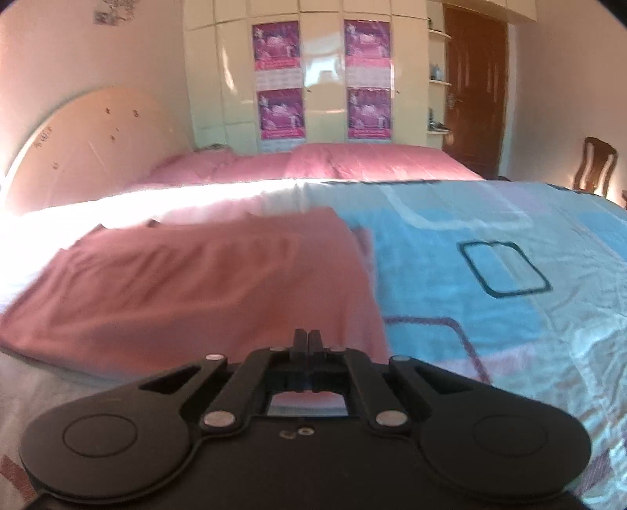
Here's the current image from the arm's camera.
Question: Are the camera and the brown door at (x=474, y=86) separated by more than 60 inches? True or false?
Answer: true

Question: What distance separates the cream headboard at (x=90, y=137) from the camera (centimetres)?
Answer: 104.6 centimetres

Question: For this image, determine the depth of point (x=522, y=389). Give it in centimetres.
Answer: 18.5 centimetres

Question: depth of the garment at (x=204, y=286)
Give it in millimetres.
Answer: 319 millimetres

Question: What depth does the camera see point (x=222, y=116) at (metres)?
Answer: 2.301 metres

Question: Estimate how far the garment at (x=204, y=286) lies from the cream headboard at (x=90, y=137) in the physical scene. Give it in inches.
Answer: 55.0 inches

